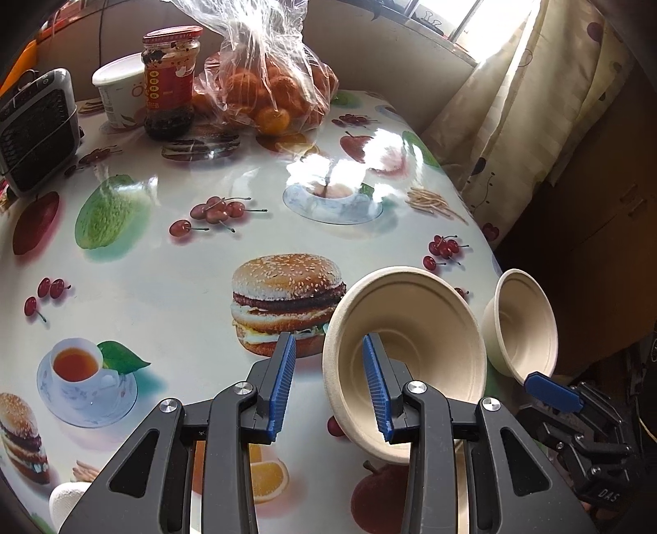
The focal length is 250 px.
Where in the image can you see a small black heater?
(33, 127)

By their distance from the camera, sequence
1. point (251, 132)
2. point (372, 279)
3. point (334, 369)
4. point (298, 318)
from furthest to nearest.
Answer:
point (251, 132) → point (298, 318) → point (372, 279) → point (334, 369)

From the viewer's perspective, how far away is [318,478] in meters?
0.134

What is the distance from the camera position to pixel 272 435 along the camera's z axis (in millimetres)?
66

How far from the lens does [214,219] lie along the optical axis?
197 mm

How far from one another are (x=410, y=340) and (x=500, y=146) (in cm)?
42.7

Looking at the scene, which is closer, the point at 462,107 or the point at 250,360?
the point at 250,360

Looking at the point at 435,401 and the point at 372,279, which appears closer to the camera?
the point at 435,401

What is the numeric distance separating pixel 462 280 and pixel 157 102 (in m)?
0.396

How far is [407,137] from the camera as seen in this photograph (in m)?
0.364

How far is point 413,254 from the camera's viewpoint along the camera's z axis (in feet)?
0.831

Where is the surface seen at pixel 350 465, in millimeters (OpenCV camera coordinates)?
(17, 137, 144)

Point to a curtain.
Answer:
[513, 103]

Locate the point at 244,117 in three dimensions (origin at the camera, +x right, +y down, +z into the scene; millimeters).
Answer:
(-95, -182, 239)

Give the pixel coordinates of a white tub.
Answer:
[117, 95]

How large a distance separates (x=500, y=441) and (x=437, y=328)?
0.446ft

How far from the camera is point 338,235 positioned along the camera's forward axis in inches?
9.15

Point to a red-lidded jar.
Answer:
[171, 82]

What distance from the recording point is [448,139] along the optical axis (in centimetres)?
53.4

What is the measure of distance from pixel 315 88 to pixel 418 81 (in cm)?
36.2

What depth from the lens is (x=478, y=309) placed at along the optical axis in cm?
24.9
